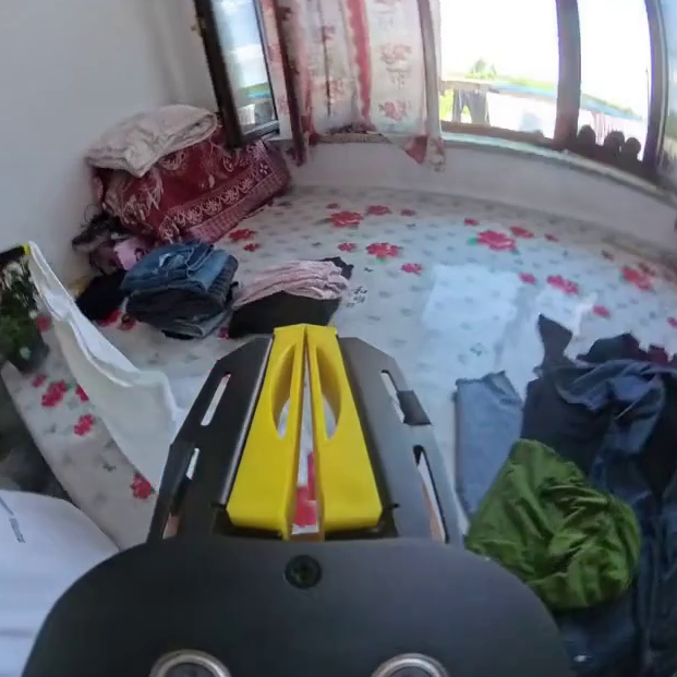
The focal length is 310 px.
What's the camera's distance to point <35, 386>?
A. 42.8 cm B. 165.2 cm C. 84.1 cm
C. 84.1 cm
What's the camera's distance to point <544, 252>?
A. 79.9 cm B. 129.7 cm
B. 129.7 cm
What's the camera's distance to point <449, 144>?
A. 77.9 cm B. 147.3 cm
B. 147.3 cm
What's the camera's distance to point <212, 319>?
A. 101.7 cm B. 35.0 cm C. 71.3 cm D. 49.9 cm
A. 101.7 cm
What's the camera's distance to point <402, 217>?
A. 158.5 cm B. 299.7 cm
A. 158.5 cm
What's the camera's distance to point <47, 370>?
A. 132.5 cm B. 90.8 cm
B. 90.8 cm
